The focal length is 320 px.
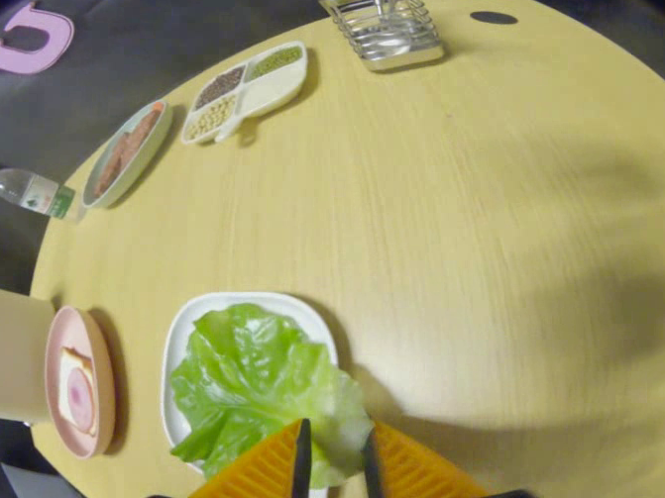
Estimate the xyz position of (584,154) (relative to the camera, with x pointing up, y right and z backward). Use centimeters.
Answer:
(7.6, 15.3, -14.9)

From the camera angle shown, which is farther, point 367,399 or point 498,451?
point 367,399

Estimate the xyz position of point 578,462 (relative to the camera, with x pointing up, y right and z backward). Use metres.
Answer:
(-0.106, 0.116, -0.083)

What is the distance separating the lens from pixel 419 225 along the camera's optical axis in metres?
0.178

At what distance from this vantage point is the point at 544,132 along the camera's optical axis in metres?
0.167

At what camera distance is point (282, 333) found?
0.537 ft

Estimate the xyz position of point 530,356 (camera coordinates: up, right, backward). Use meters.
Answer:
(-0.053, 0.092, -0.122)

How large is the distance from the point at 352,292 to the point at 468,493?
0.429ft

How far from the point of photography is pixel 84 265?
0.376 meters

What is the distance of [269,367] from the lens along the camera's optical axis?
0.514ft

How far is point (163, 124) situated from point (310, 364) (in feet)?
1.333

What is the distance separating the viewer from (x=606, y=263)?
0.122 meters

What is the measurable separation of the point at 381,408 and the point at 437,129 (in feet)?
0.662

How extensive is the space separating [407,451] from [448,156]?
0.185m

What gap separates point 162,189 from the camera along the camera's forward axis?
33.2cm

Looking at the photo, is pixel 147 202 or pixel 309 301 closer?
pixel 309 301

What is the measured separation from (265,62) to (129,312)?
0.362m

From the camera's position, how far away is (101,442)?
202mm

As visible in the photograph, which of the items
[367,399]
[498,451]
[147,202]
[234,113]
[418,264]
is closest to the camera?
[498,451]

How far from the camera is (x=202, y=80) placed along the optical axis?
1.485ft

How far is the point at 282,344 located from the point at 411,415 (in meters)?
0.078

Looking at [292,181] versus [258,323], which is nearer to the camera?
[258,323]

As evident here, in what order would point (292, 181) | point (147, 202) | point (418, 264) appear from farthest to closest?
point (147, 202) → point (292, 181) → point (418, 264)
